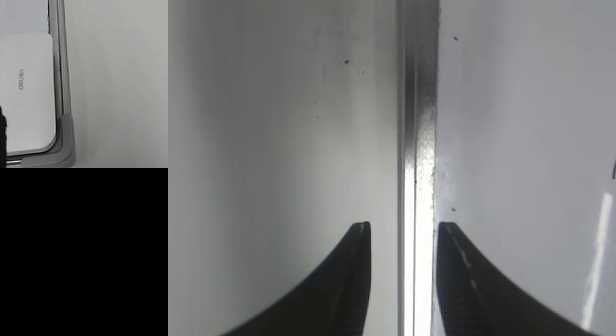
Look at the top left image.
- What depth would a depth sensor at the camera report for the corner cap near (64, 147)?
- Somewhere near 32.1 centimetres.
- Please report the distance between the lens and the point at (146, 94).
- The depth is 36.3 centimetres.
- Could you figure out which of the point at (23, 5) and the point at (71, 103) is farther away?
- That's the point at (23, 5).
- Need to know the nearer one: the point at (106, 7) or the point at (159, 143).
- The nearer one is the point at (159, 143).
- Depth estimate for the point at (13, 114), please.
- 32.2 centimetres or so.
